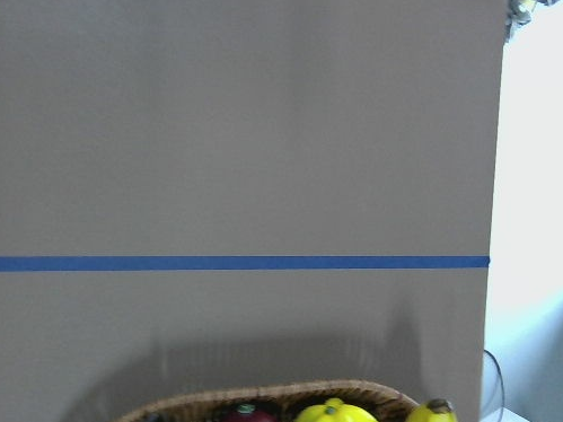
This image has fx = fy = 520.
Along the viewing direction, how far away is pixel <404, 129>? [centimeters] 41.5
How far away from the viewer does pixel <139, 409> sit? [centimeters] 36.3
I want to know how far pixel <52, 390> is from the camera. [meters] 0.353
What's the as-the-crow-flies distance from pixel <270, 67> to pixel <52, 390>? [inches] 10.9
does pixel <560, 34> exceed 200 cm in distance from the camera No
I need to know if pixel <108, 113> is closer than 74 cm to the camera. Yes
